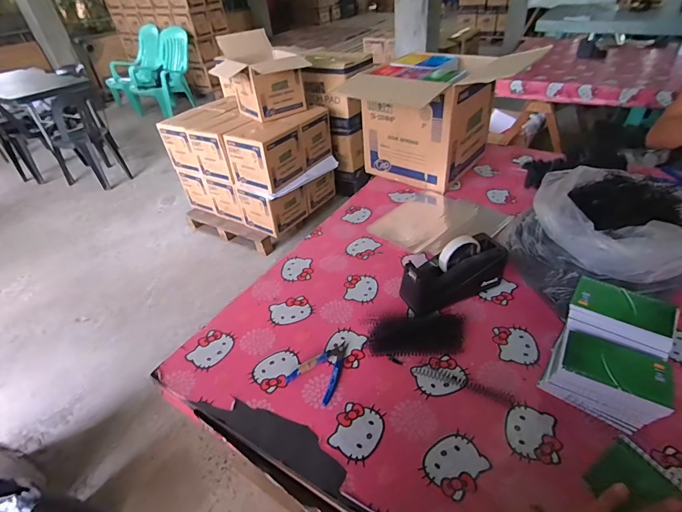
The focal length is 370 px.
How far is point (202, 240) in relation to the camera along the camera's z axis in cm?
263.6

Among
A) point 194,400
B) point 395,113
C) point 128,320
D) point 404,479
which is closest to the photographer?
point 404,479

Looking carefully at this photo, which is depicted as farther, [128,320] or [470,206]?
[128,320]

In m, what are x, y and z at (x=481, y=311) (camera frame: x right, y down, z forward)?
(0.274, 0.108, 0.712)

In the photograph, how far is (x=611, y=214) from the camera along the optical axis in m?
0.627

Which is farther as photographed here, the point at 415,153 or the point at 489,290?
the point at 415,153

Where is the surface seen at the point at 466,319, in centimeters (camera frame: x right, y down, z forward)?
(23.9, 12.0, 69.7)

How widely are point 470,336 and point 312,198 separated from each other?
202.8 cm

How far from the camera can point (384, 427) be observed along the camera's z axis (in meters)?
0.554

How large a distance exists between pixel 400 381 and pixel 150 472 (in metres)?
1.270

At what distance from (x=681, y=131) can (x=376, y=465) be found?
125.4cm

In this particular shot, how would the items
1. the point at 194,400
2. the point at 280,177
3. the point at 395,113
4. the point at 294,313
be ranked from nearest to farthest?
the point at 194,400
the point at 294,313
the point at 395,113
the point at 280,177

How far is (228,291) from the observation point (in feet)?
7.380

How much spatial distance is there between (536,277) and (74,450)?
1.797 meters

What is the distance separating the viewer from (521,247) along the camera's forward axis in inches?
28.78

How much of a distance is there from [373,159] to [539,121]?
1.872 metres

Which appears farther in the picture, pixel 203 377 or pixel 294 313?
pixel 294 313

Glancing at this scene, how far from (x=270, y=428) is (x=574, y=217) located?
1.964 ft

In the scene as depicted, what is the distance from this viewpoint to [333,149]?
2.651 m

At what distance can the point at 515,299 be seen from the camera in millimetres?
737

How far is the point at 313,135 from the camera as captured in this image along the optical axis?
235.0cm

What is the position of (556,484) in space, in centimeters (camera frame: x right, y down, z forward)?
(28.3, 30.1, 47.2)

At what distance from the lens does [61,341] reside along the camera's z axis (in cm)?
186.7
